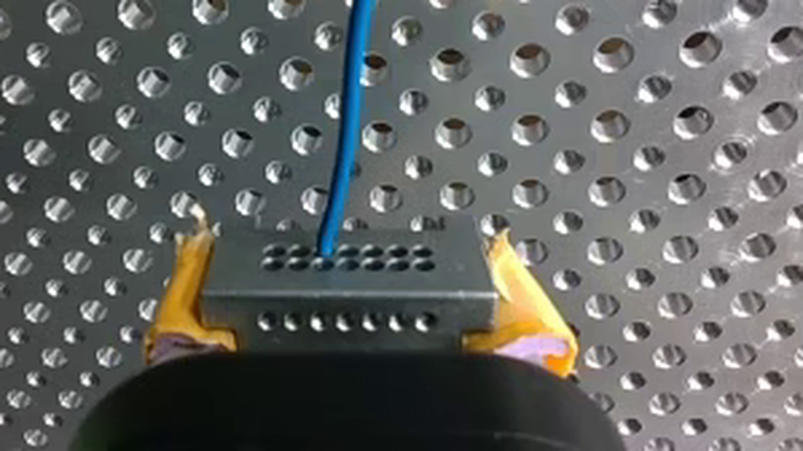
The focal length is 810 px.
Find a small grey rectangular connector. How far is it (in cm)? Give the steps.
Location: (398, 296)
Edge pixels: (202, 293), (492, 286)
Apparent span = √((492 − 202)² + (293 − 286)²) = 290 px
Physical span ≈ 4.1 cm
Depth = focal length × physical span / apparent span = 810 × 4.1 / 290 = 11.5 cm
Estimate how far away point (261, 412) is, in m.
0.08
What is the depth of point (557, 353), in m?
0.12
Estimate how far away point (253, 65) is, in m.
0.21
